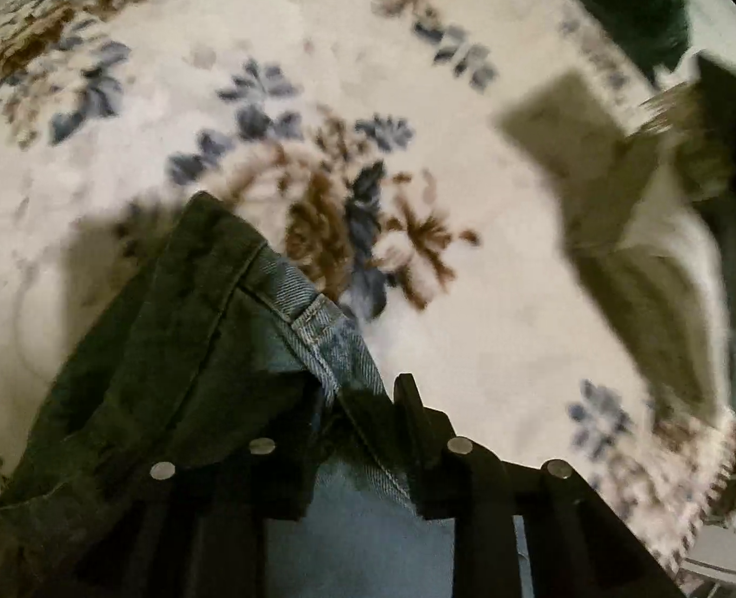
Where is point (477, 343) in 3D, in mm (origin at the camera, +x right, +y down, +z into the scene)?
(69, 28, 202)

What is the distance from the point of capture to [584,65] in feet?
0.803

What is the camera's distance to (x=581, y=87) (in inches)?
9.29

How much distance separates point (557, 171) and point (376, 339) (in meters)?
0.193

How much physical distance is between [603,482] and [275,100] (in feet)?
1.335

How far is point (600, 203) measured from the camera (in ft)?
0.716

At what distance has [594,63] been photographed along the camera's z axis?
0.832 feet

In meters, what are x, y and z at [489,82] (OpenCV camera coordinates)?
(0.097, -0.169, 0.207)

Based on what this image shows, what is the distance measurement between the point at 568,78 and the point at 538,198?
16.4cm

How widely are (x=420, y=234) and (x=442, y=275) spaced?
28mm

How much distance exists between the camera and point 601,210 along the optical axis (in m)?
0.216

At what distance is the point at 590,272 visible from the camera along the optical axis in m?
0.224

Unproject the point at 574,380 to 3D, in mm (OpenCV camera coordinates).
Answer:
(160, 63, 216)

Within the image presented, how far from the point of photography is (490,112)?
20.4 centimetres

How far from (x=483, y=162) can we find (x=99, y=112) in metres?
0.262

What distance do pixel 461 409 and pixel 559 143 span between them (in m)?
0.222

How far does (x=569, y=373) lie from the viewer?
215mm

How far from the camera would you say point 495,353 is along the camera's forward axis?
205 mm
